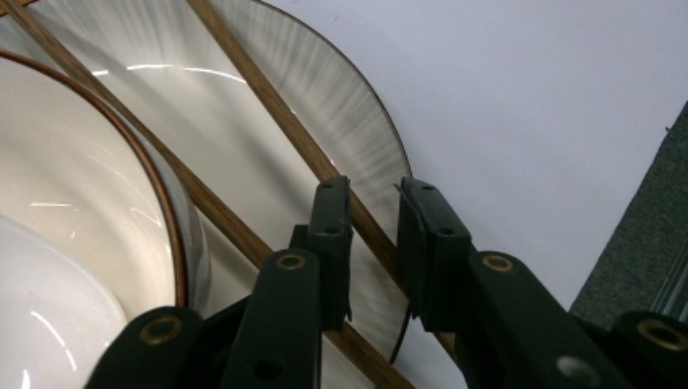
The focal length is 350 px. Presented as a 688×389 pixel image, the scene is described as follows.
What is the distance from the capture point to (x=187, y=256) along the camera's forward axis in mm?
69

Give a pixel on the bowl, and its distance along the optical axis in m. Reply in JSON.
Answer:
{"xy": [73, 201], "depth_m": 0.117}

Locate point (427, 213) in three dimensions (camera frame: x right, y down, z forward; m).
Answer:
(0.020, 0.005, 0.085)

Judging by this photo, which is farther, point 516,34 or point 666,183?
point 666,183

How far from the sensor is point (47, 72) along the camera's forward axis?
2.96 inches

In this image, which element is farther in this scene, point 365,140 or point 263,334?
point 365,140

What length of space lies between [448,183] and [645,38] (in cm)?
12.8

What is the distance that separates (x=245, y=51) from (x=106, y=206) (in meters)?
0.07

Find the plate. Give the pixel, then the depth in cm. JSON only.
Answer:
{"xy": [349, 114], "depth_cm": 13.0}

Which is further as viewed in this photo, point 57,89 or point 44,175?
point 44,175

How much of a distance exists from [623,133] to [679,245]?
2.866 ft

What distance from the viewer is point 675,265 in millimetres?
766

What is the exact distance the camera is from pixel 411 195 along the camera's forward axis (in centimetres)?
9.5

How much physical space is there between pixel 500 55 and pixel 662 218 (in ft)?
2.93

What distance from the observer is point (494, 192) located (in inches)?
6.03

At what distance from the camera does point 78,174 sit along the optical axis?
11.3 cm

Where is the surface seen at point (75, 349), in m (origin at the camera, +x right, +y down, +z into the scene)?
(-0.081, 0.047, 0.105)

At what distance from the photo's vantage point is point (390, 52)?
16.1 cm

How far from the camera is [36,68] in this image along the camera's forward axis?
7.6cm
